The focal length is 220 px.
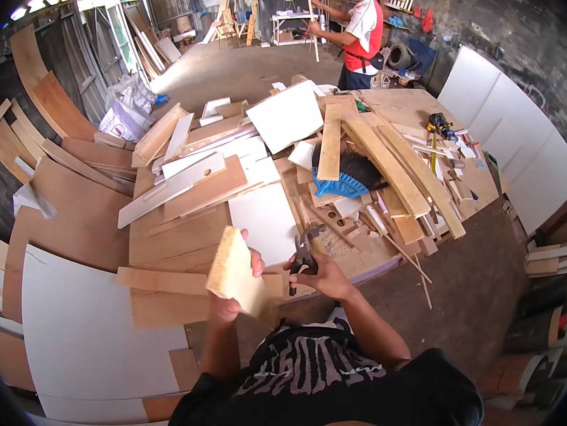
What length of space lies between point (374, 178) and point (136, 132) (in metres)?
2.253

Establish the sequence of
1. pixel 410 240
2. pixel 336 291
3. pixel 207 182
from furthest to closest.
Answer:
pixel 207 182, pixel 410 240, pixel 336 291

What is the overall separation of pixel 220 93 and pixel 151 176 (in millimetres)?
2099

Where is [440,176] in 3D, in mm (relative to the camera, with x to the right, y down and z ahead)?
(822, -186, 913)

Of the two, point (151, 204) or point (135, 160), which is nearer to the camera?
point (151, 204)

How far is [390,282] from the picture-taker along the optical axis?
1284 mm

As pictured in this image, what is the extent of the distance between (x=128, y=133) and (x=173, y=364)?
212.1 cm

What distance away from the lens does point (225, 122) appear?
106.3cm

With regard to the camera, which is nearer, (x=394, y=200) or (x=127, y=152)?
(x=394, y=200)

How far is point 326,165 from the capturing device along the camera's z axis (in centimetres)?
79.9

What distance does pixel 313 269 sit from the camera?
45.9cm

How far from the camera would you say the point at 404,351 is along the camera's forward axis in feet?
1.135

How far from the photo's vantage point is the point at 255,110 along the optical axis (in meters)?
0.794

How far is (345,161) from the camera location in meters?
0.838

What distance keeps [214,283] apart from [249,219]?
76.0cm

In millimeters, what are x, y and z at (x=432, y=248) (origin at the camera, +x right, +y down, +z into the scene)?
(606, 153, 732)

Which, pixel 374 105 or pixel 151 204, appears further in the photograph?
pixel 374 105

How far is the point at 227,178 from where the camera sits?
866 millimetres

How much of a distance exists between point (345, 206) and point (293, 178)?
303 millimetres

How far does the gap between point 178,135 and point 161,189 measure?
0.329 metres

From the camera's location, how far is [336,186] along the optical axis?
804 mm

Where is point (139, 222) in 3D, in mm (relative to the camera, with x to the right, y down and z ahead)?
(-690, 51, 882)

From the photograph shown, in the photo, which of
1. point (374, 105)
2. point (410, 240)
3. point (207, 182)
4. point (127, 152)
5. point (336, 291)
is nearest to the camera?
point (336, 291)
